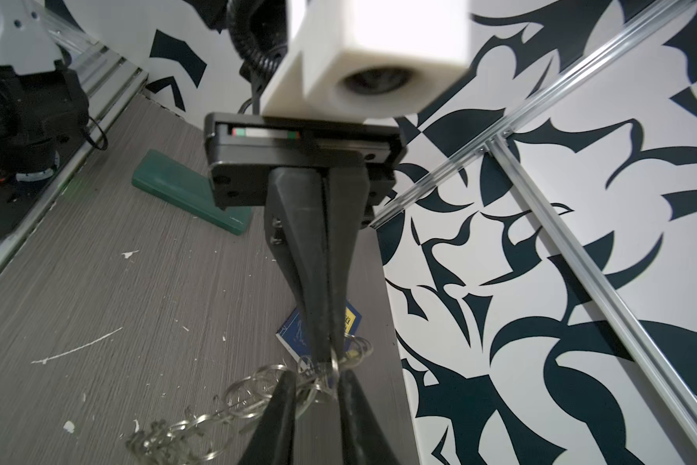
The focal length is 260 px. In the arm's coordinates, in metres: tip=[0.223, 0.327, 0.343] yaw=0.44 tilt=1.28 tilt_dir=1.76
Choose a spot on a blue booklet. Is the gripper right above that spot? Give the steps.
Blue booklet: pixel (291, 334)
Spot straight below the gripper: (123, 452)
Error right in the image ≈ 0.193 m
Error up in the image ≈ 0.162 m
Image right, in the arm's axes = (cos(yaw), sin(yaw)) = (cos(0.44), sin(0.44)) = (0.905, 0.426)
Image up, in the arm's axes = (-sin(yaw), cos(yaw)) = (-0.426, 0.905)
Move = error right * image right + error up * image up = 0.193 * (0.905, 0.426) + 0.162 * (-0.426, 0.905) = (0.106, 0.229) m
New position = tip + move = (0.223, 0.327) + (0.106, 0.229) = (0.329, 0.556) m
Length of the move = sqrt(0.106^2 + 0.229^2) = 0.252 m
Lined up (within 0.02 m)? 0.252 >= 0.02, so no
